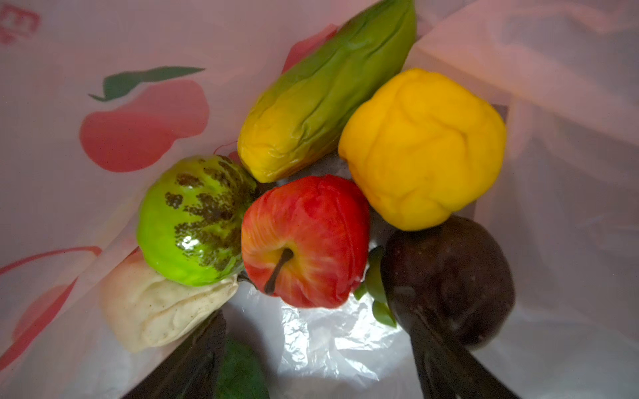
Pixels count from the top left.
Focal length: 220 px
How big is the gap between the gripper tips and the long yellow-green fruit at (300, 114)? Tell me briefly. About 3.7 inches.
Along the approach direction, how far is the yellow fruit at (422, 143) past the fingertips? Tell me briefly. Looks like 1.1 inches.
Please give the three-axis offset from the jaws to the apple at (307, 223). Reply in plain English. Roughly 0.1 inches to the left, 1.2 inches up and 1.0 inches forward.
